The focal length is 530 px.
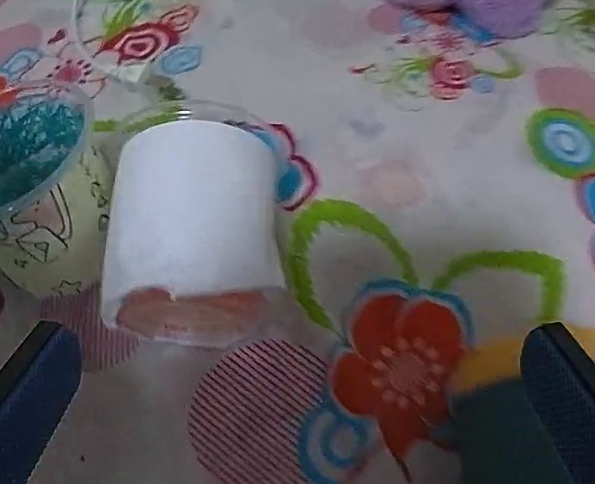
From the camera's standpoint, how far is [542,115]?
0.939ft

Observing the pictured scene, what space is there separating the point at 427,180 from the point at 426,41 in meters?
0.121

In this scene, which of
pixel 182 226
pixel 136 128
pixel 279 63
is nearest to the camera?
pixel 182 226

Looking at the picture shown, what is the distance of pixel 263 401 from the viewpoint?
201mm

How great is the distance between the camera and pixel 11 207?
0.561ft

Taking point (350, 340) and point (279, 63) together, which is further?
point (279, 63)

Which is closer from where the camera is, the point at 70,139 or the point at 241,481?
the point at 241,481

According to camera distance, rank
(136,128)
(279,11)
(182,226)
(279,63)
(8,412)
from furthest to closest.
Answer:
(279,11), (279,63), (136,128), (182,226), (8,412)

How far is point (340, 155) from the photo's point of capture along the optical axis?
0.886 feet

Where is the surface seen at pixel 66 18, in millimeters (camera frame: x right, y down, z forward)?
(-177, -165, 349)

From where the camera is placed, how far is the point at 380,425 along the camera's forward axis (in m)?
0.195

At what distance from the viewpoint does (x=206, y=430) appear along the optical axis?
19.5 cm

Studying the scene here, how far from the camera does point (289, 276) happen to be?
0.760 ft

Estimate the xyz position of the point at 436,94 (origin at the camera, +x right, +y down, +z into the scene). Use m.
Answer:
(0.082, -0.085, 0.295)

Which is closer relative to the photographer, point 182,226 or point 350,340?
point 182,226

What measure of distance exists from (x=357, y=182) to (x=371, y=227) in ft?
0.092

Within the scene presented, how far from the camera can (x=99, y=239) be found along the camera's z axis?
8.41 inches

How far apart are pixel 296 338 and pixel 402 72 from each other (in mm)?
180

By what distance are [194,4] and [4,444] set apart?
1.130 ft

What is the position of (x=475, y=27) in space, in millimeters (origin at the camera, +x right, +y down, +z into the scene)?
(127, -148, 336)

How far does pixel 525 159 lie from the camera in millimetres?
268

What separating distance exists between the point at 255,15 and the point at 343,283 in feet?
0.698

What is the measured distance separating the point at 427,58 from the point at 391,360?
200 mm
